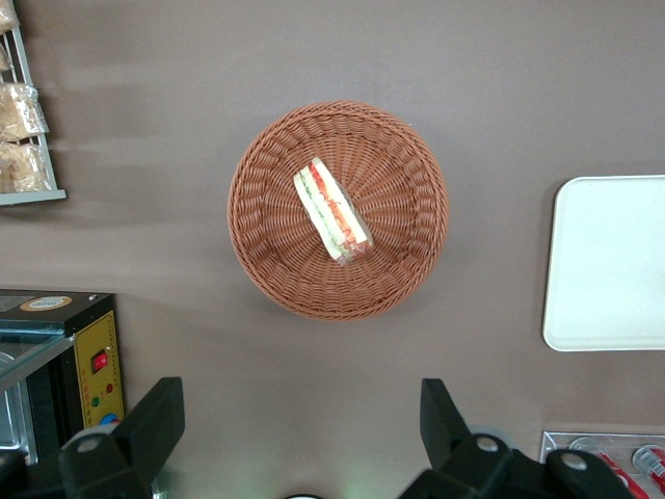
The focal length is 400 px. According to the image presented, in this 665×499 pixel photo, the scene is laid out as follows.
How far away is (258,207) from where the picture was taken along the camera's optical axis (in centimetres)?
57.6

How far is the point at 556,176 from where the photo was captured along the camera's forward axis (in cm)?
57.1

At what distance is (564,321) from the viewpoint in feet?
2.021

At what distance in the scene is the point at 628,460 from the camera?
657mm

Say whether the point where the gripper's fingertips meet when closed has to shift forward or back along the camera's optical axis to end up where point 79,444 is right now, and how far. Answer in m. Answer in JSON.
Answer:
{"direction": "back", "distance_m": 0.060}

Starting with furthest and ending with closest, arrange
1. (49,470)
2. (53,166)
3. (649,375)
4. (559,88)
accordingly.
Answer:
(649,375) → (53,166) → (559,88) → (49,470)

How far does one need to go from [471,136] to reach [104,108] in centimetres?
52.0

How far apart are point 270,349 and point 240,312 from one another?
3.04 inches

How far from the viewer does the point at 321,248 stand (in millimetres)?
592

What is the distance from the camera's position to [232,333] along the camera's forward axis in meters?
0.638

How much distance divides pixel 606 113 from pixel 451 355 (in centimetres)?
40.9

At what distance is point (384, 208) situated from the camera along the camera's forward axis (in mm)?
574

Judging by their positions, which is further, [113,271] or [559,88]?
[113,271]

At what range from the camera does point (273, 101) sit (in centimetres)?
56.0

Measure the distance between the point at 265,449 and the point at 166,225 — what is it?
0.407 metres

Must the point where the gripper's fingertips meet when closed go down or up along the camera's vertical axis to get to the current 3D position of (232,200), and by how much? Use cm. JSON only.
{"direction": "up", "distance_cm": 12.6}

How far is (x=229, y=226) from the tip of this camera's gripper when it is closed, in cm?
41.6

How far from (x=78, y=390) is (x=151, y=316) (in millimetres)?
139

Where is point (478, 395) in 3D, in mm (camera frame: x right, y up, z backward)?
(232, -227, -650)

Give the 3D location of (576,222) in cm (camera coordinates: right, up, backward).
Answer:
(35.0, 4.6, -58.2)

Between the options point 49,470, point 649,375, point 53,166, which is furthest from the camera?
point 649,375

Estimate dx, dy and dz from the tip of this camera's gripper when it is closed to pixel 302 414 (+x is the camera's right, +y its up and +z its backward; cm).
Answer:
(-4.2, -21.1, -50.3)

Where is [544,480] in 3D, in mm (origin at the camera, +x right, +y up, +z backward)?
(50, -54, -96)

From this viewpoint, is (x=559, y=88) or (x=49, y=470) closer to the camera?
(x=49, y=470)

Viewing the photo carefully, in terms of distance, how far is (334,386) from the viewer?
0.653 meters

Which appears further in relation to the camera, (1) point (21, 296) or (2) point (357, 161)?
(1) point (21, 296)

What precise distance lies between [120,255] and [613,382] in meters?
0.800
